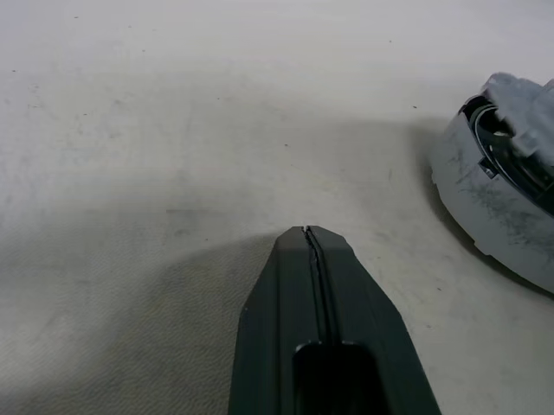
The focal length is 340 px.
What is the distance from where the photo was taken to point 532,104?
0.403 feet

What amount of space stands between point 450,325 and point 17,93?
167 mm

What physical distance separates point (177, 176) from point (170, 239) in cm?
2.5

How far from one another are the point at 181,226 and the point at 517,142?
11.2 centimetres

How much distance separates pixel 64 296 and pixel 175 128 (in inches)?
2.81

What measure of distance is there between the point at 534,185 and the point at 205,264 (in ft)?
0.339

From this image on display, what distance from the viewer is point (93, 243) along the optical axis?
9.4cm

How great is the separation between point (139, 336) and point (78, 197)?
0.158 ft

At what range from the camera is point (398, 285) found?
102 millimetres

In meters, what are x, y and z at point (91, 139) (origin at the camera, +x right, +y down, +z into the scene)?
(-0.065, -0.024, 0.118)

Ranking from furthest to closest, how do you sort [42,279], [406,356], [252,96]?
[252,96] → [42,279] → [406,356]

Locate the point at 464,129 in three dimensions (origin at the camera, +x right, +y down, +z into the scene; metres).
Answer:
(0.068, -0.029, 0.122)

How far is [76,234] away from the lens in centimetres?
9.4

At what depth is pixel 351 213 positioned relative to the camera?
0.118m

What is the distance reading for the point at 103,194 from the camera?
0.104 metres

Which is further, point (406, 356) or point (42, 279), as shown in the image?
point (42, 279)

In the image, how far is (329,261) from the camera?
73 millimetres

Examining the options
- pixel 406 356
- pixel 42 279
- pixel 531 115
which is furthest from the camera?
pixel 531 115

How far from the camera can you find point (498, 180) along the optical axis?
0.352 ft

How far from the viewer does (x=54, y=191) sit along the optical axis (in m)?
0.102

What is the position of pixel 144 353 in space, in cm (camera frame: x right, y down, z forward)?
(-3.1, 3.4, 7.9)

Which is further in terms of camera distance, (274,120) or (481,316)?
(274,120)

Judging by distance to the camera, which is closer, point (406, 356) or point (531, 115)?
point (406, 356)
